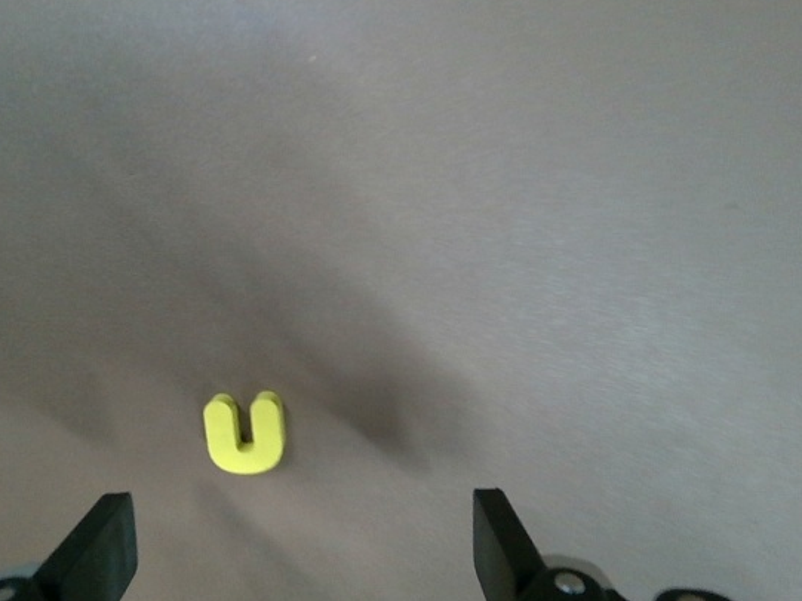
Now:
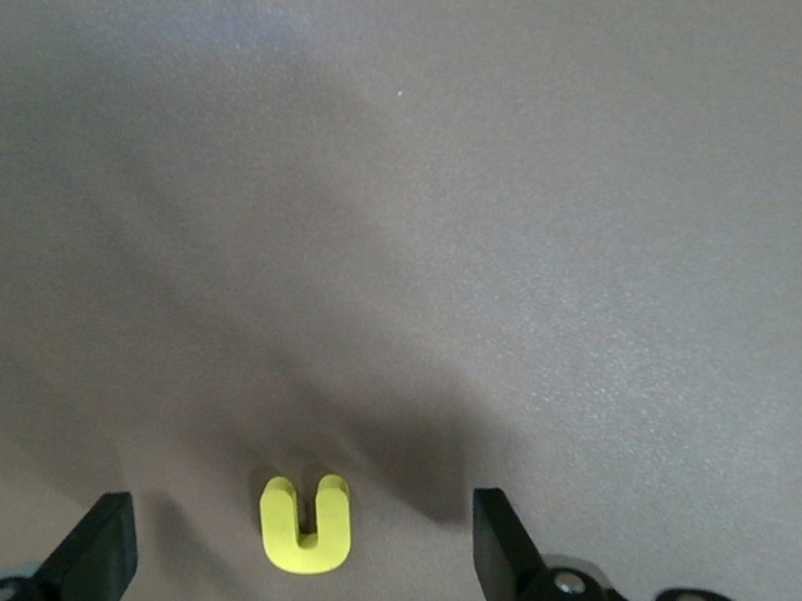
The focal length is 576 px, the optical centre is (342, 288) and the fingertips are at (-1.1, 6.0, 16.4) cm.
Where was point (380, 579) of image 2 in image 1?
[311, 479]
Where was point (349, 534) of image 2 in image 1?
[280, 440]
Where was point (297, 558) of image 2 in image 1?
[236, 460]
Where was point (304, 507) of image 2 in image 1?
[243, 417]
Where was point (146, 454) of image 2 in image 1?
[115, 375]
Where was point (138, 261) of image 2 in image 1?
[124, 216]
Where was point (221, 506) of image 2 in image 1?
[173, 415]
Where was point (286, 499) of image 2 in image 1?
[227, 410]
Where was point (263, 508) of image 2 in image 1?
[206, 417]
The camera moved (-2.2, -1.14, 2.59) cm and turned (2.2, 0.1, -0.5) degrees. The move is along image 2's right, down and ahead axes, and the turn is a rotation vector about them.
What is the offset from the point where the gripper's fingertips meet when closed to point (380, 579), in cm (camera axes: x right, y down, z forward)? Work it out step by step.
In image 1: (311, 479)
Lens distortion: small
Corrected for the turn = (311, 479) rotated by (-2.2, -0.1, 0.5) degrees = (308, 504)
Parallax in y = 504 - 579 = -75 px
Pixels from centre = 504 - 288 = 216 px
Depth = (focal length * move down - pixels from centre * move ahead) / parallax = (576 * (-1.14) - 216 * 2.59) / (-75) = (-656.64 - 559.44) / (-75) = -1216.08 / (-75) = 16.2 cm
Right of the camera = (x - centre x) * depth / focal length = (380 - 342) * 16.2 / 576 = 1.1 cm
Down from the camera = (y - centre y) * depth / focal length = (579 - 288) * 16.2 / 576 = 8.2 cm
From the fingertips = (right, down, depth) - fingertips = (1.1, 8.2, 16.2) - (-1.1, 6.0, 16.4) = (2.2, 2.2, -0.2) cm
Would the fingertips close on that exact spot? no
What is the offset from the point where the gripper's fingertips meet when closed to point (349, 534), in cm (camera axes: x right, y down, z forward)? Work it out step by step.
In image 1: (280, 440)
Lens distortion: small
Corrected for the turn = (280, 440) rotated by (-2.2, -0.1, 0.5) degrees = (277, 463)
Parallax in x = 277 - 349 = -72 px
Pixels from centre = 277 - 342 = -65 px
Depth = (focal length * move right - pixels from centre * move ahead) / parallax = (576 * (-2.2) - (-65) * 2.59) / (-72) = (-1267.2 - (-168.35)) / (-72) = -1098.85 / (-72) = 15.3 cm
Right of the camera = (x - centre x) * depth / focal length = (349 - 342) * 15.3 / 576 = 0.2 cm
Down from the camera = (y - centre y) * depth / focal length = (534 - 288) * 15.3 / 576 = 6.5 cm
From the fingertips = (right, down, depth) - fingertips = (0.2, 6.5, 15.3) - (-1.1, 6.0, 16.4) = (1.3, 0.5, -1.1) cm
Would the fingertips close on that exact spot? yes
